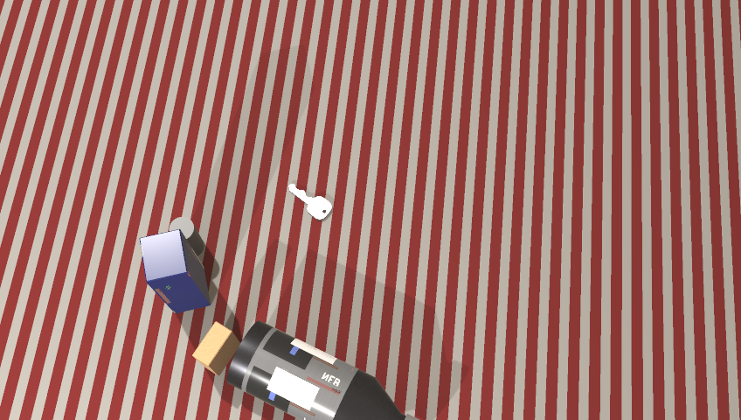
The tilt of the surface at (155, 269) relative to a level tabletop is 0 degrees.
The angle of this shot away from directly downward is 20 degrees.
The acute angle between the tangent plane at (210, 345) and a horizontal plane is 0 degrees.
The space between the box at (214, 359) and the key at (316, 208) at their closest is 14.2 centimetres.
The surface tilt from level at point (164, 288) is 90 degrees.
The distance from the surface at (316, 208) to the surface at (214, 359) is 18.6 centimetres.
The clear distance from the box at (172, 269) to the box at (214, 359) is 3.2 centimetres.
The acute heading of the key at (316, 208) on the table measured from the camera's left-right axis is 38 degrees.
